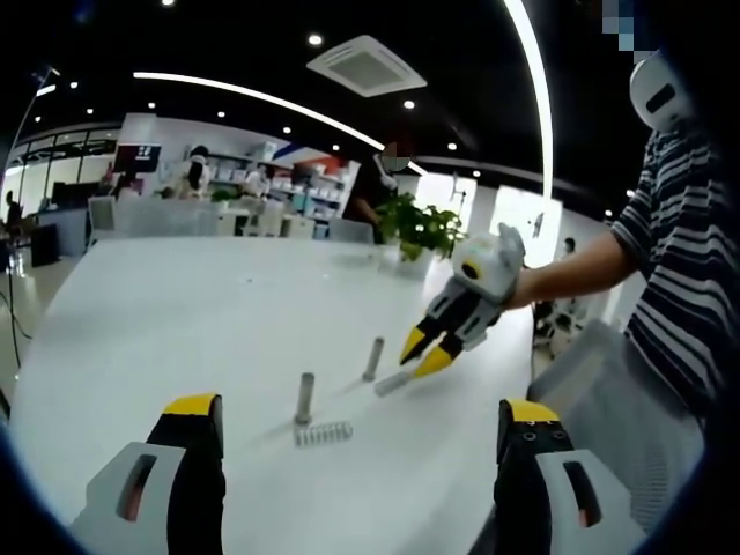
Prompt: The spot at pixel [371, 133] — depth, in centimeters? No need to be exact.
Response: roughly 435 centimeters

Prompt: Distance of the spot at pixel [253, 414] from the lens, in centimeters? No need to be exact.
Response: roughly 20 centimeters

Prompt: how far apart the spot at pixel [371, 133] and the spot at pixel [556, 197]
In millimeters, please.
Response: roughly 3950 millimeters

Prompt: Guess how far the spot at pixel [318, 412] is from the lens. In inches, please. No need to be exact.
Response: roughly 9 inches

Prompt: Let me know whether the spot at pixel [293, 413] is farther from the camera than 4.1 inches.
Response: yep

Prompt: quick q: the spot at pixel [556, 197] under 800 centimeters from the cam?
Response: yep

